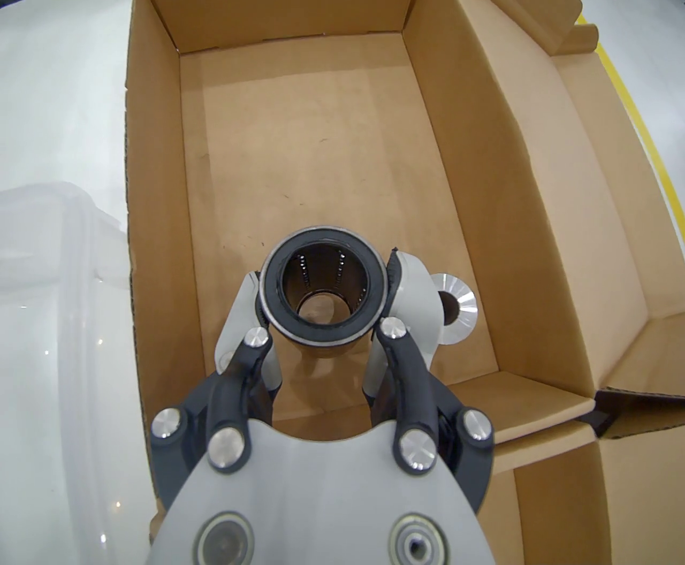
The point at column 482, row 242 closer than 90 mm to the lens? Return a boolean. false
Is the distance from the camera to the point at column 584, row 267 smaller than the distance from the camera to the black cylindrical bearing near column 322, row 333? Return a boolean. false
Estimate how far from the lens the point at column 260, row 257 is. approx. 185 mm
Report the depth value at the point at column 71, row 256. approx. 145 mm
